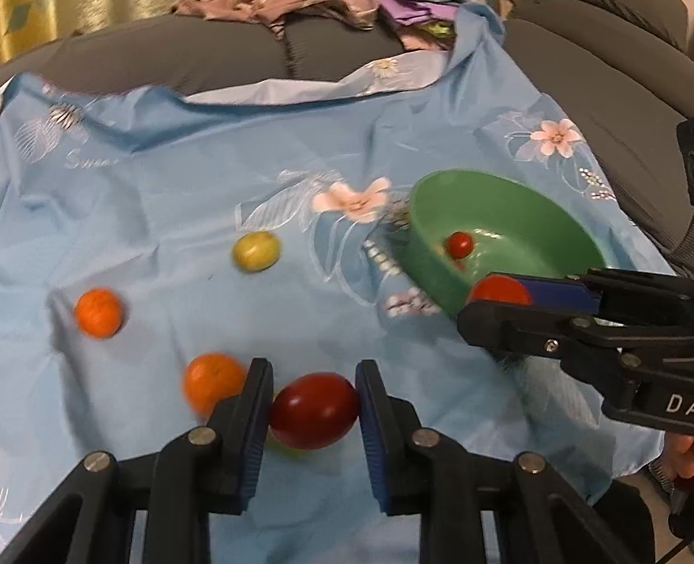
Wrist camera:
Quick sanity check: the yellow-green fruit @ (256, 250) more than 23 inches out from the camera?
No
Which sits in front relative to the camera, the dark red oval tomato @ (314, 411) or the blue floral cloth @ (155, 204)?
The dark red oval tomato
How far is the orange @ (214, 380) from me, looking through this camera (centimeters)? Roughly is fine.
20 centimeters
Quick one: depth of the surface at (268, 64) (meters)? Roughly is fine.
0.54 meters
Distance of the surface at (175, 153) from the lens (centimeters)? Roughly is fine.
46 centimeters
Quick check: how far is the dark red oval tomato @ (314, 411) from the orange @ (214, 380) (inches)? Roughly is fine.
5 inches
